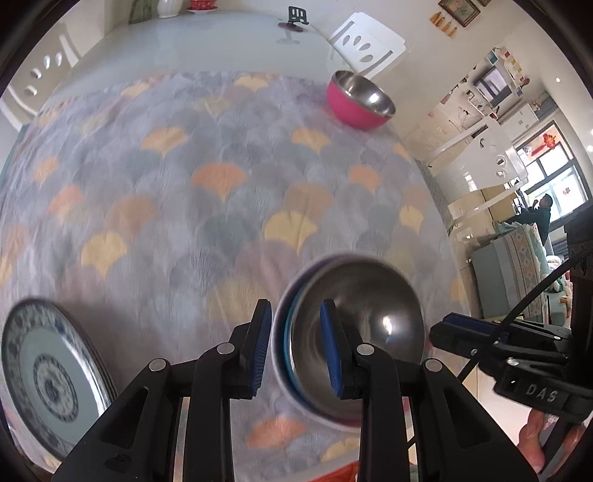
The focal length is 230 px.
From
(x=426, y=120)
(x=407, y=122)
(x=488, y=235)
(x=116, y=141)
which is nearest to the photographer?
(x=116, y=141)

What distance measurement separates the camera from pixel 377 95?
32.0cm

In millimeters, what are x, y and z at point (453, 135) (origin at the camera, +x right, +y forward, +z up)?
(2694, 2795, 1890)

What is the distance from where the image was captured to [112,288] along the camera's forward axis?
6.12 inches

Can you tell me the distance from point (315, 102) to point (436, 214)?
28.2cm

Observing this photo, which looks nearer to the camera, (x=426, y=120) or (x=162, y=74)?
(x=162, y=74)

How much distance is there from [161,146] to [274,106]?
175 millimetres

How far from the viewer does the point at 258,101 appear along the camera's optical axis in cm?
28.7

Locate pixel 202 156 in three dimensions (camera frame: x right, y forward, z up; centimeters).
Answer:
(-10.3, 22.9, 10.3)

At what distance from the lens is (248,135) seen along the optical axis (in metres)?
0.259

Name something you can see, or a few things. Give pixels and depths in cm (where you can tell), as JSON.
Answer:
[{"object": "worktop", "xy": [166, 167], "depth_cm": 21.0}, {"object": "pink-sided steel bowl", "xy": [359, 99]}]

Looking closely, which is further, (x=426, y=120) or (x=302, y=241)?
(x=426, y=120)

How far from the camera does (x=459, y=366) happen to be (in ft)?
0.836

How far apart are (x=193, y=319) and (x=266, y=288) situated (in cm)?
7.2

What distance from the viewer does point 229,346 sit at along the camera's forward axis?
8.0cm

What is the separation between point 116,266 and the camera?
0.163 meters

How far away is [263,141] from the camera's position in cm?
26.3

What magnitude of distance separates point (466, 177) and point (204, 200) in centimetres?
114.9
